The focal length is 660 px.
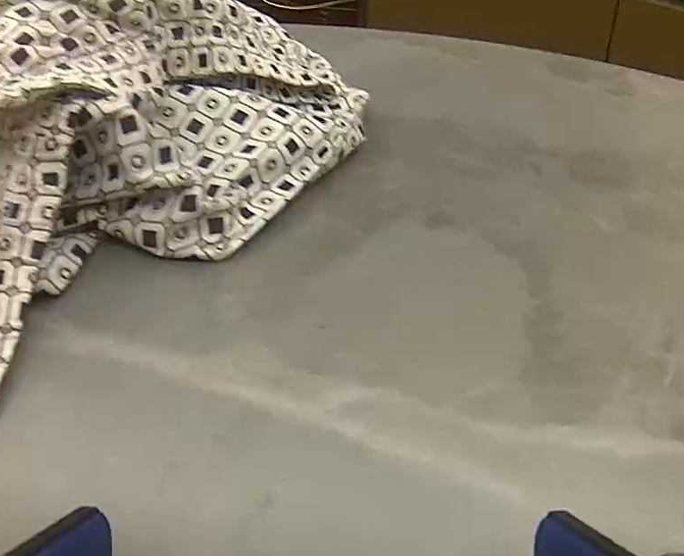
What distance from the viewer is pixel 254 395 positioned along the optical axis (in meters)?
0.212

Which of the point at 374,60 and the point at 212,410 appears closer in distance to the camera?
the point at 212,410

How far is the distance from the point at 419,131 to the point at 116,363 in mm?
232

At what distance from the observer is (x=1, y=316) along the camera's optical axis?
0.706 feet

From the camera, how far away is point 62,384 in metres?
0.210

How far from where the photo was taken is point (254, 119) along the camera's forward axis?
0.959 ft

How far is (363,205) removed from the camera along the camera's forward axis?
30.8 cm

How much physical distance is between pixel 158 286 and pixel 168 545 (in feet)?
0.372

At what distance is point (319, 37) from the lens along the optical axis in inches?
20.53

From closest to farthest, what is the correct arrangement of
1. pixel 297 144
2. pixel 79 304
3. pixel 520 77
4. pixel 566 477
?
pixel 566 477 < pixel 79 304 < pixel 297 144 < pixel 520 77

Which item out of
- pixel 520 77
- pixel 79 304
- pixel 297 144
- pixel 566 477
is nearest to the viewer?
pixel 566 477

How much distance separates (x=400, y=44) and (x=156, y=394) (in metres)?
0.400

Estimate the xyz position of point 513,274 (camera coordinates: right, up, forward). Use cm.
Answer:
(7.1, 0.3, 27.6)

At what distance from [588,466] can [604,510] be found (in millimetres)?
17

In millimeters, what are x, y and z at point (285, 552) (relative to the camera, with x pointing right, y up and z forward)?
(-15, -72, 167)

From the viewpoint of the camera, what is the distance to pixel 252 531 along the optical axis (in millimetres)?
172

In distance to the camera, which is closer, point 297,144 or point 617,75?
point 297,144

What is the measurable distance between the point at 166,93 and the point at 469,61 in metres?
0.294

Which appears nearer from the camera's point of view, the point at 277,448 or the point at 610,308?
the point at 277,448

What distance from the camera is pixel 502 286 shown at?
26.7 centimetres

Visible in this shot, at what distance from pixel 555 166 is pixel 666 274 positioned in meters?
0.101

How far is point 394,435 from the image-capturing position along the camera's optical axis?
0.202 meters

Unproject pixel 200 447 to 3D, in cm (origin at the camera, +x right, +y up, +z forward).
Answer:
(-4.2, -5.0, 19.4)
